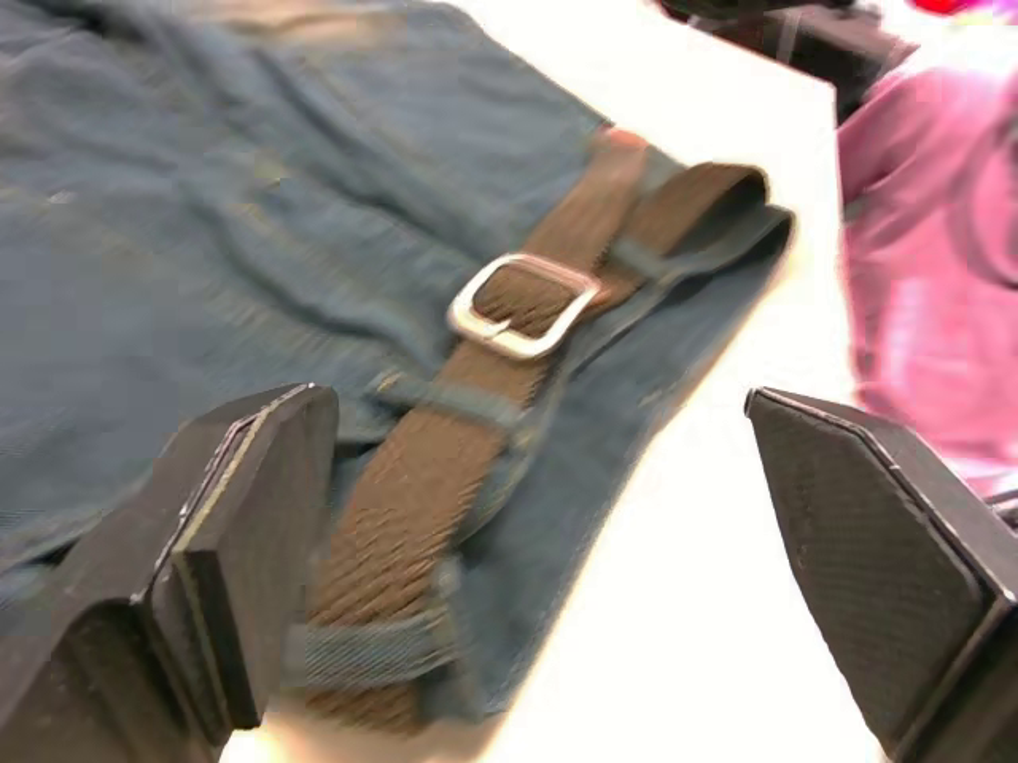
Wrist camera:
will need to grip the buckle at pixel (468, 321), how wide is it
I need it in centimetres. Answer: about 4.5 centimetres
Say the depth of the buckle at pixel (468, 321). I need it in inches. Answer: about 9.3 inches
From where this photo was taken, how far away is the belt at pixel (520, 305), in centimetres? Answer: about 24.6 centimetres
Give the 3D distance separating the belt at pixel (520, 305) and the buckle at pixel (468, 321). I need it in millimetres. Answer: about 23 millimetres
